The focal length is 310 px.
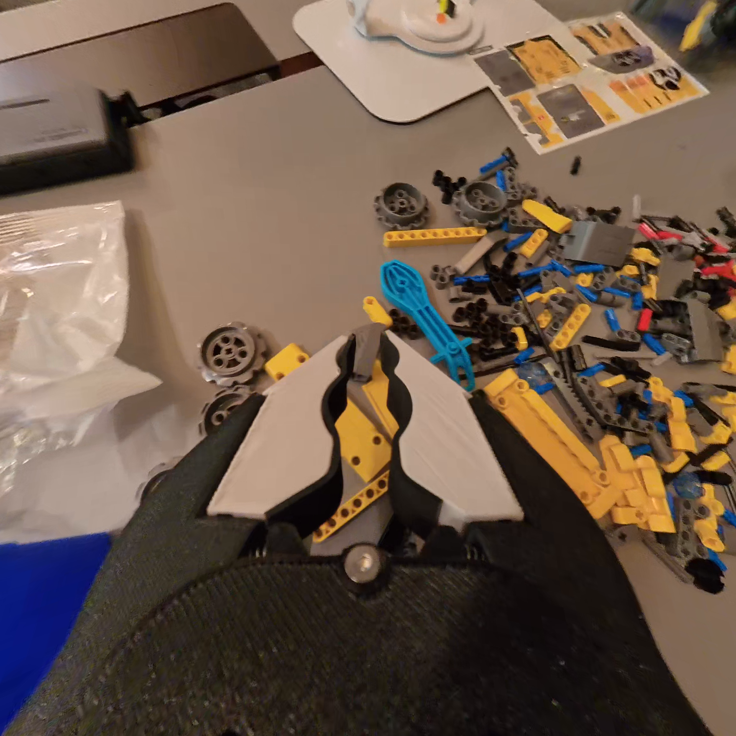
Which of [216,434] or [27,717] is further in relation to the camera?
[216,434]

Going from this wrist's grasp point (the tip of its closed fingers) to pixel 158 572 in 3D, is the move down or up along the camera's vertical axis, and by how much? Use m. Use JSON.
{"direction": "down", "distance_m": 0.050}

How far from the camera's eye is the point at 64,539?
5.16 inches

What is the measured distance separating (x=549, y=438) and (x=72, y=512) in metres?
0.260

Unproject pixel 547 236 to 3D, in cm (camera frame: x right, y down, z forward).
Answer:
(12.8, -9.4, 22.1)

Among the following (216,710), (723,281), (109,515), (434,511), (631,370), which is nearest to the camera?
(216,710)

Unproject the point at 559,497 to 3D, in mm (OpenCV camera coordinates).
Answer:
(42, 28, 67)

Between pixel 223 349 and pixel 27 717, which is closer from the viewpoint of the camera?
pixel 27 717

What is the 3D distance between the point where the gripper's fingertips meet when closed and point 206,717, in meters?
0.130

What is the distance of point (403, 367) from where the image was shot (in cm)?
10.9

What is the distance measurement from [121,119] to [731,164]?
0.487 metres

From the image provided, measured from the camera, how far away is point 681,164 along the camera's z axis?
25.5cm

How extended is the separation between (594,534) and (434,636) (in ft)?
0.127

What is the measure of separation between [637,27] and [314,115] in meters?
0.343

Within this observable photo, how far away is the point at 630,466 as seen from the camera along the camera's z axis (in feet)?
0.561

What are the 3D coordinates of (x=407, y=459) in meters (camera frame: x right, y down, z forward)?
(0.010, 0.022, 0.075)

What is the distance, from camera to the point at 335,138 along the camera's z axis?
0.245 m

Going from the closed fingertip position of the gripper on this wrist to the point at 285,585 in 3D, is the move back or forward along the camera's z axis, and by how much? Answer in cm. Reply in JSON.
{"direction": "back", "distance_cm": 10.3}

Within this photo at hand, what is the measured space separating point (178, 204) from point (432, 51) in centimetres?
25.5

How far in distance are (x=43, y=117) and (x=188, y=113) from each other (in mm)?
91

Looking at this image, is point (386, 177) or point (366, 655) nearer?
point (366, 655)

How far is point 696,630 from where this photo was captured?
15.7 cm

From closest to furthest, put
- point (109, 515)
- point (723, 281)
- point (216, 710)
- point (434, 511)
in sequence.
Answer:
point (216, 710), point (434, 511), point (109, 515), point (723, 281)

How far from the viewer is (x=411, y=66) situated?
27.0 centimetres

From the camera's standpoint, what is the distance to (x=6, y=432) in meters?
0.160

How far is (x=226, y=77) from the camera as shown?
259mm

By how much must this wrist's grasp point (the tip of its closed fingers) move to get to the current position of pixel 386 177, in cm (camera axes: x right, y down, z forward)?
(1.4, -13.2, 8.4)
